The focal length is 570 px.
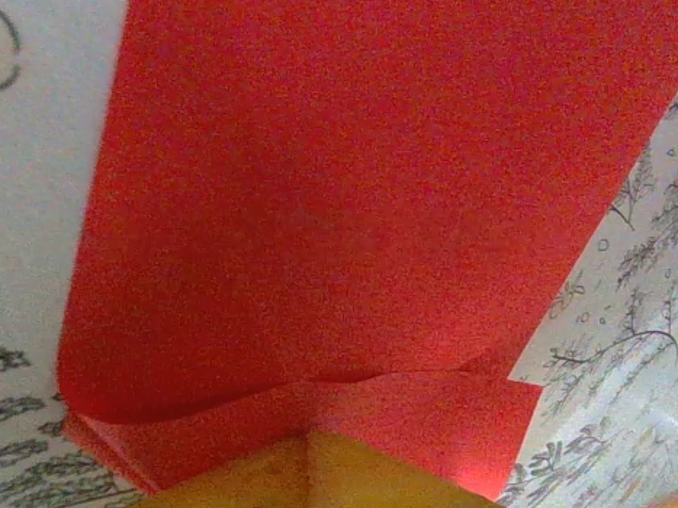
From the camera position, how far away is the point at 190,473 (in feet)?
0.251

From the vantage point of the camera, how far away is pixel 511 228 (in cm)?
10.8

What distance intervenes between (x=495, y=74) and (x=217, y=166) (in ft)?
0.155

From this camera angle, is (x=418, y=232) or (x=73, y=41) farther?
(x=418, y=232)

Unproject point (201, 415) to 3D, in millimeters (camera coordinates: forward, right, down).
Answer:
(73, -18, 21)

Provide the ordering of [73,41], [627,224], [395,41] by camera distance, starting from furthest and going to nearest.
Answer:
1. [627,224]
2. [395,41]
3. [73,41]

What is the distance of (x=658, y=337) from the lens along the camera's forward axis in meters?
0.212

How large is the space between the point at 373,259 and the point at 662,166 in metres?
0.094

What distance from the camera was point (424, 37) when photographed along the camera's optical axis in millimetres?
72

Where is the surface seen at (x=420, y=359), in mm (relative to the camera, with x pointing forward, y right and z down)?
(105, 15, 19)

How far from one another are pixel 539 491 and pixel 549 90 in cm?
15.9

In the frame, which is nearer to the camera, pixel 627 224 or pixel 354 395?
pixel 354 395

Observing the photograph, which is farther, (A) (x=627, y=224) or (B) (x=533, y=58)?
(A) (x=627, y=224)

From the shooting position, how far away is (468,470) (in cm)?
13.2

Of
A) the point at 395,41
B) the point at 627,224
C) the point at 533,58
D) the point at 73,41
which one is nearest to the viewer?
the point at 73,41

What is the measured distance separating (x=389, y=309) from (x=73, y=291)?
0.168ft

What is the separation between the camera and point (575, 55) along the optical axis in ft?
0.317

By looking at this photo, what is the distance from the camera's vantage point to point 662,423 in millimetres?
299

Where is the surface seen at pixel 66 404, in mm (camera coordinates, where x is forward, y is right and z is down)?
(60, -30, 16)

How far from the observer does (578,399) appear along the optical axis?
18.4 cm

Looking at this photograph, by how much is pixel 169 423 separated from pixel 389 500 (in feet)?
0.096

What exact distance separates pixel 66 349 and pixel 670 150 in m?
0.138

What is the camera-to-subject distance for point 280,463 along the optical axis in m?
0.079
